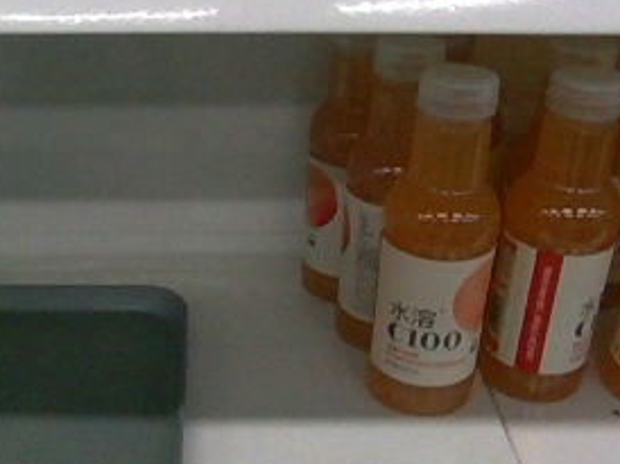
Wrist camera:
farthest of pixel [412, 195] and pixel [295, 21] - pixel [412, 195]
depth difference (pixel [64, 329] farther than pixel [435, 173]) - 9 centimetres
pixel [274, 118] distance to camera - 64 centimetres
distance from pixel [64, 329] to pixel [403, 327] - 23 centimetres
